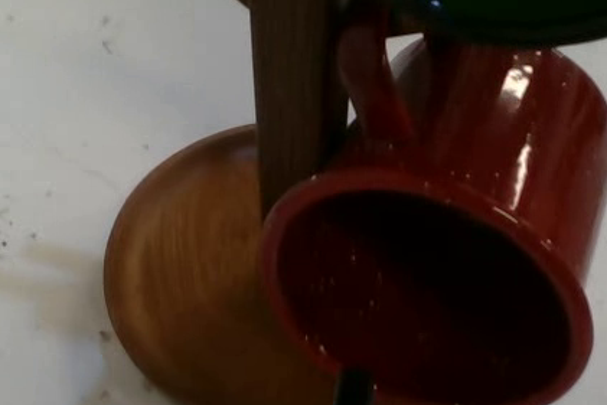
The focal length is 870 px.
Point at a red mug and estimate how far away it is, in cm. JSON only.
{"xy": [426, 261], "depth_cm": 31.2}
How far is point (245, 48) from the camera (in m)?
0.440
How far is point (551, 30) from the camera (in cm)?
17.3
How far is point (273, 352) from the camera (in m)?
0.328
